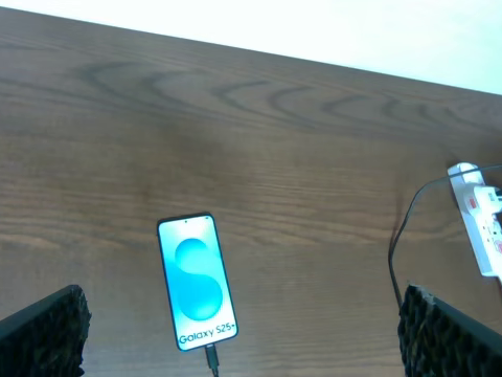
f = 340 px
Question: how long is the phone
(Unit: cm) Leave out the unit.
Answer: 16.1

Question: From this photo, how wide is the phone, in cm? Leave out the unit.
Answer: 7.3

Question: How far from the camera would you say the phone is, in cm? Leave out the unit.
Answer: 42.3

